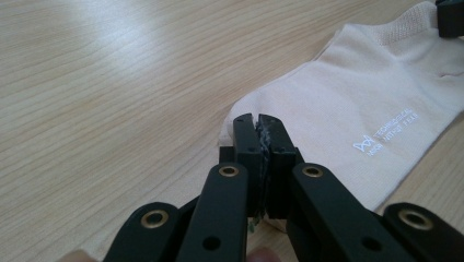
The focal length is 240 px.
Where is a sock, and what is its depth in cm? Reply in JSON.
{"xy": [355, 109], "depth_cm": 14.7}
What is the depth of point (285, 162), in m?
0.076
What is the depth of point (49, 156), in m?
0.120
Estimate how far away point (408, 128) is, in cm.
14.1
